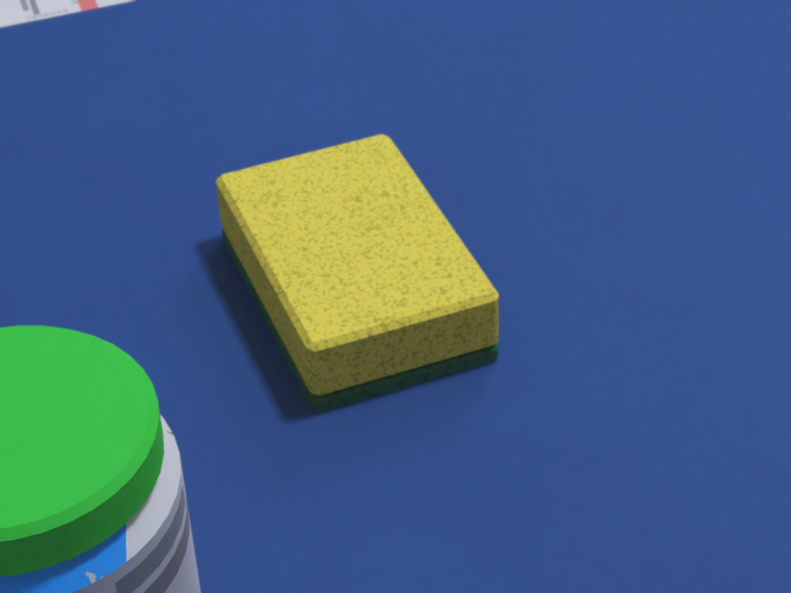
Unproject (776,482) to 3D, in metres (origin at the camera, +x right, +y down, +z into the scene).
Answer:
(0.113, 0.055, 0.538)

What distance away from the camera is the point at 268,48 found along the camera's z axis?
73.1 cm

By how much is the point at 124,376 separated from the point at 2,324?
190mm

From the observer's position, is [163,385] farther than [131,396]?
Yes

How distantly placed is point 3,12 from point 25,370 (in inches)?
14.33

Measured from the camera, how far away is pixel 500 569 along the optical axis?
0.515m

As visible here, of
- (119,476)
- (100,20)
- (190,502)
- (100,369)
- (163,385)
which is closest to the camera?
(119,476)

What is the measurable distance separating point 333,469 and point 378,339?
0.138 ft

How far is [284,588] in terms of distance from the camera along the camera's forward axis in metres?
0.512

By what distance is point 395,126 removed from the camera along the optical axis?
2.250 feet

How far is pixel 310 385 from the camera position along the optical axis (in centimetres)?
56.0

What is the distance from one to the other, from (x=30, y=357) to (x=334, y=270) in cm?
16.0

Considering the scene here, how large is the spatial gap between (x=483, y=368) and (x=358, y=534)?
3.17 inches

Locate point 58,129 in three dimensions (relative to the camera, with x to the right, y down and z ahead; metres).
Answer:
(-0.128, -0.064, 0.691)

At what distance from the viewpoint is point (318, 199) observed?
1.984 feet

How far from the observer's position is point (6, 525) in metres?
0.392

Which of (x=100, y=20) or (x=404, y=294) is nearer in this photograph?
(x=404, y=294)

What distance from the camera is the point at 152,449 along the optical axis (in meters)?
0.413

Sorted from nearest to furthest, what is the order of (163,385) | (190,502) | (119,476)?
1. (119,476)
2. (190,502)
3. (163,385)

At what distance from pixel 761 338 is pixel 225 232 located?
0.185 metres

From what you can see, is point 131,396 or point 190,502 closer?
point 131,396

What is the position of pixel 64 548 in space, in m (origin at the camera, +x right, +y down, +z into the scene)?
(-0.073, 0.056, 0.398)

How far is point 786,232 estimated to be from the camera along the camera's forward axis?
0.629m
